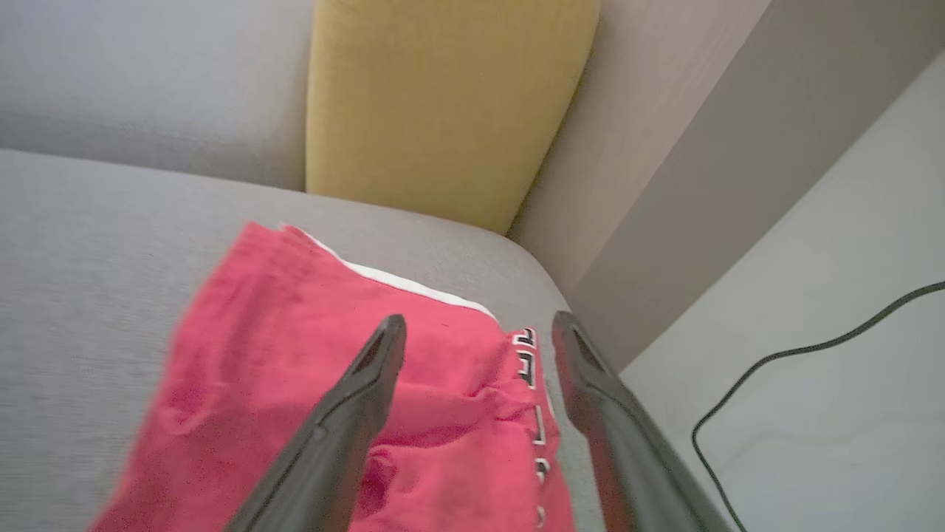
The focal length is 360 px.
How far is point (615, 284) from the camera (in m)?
0.487
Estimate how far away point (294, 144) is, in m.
0.537
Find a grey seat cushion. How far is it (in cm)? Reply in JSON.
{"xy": [119, 233], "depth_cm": 24.9}
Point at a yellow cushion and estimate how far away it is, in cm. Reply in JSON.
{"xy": [444, 76], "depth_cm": 38.7}
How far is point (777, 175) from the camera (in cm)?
41.2
